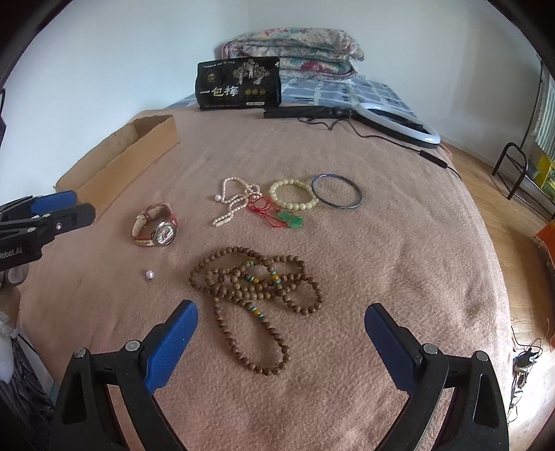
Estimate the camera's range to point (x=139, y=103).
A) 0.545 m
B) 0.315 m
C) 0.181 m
A)
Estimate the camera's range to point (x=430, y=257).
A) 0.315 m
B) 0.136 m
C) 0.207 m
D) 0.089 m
C)
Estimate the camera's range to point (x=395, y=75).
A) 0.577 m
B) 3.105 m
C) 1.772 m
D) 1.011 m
D)
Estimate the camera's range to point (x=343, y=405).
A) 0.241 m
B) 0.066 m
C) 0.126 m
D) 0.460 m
C)
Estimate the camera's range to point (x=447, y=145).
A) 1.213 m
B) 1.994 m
A)
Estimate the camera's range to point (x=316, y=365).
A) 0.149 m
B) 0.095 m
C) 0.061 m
A)
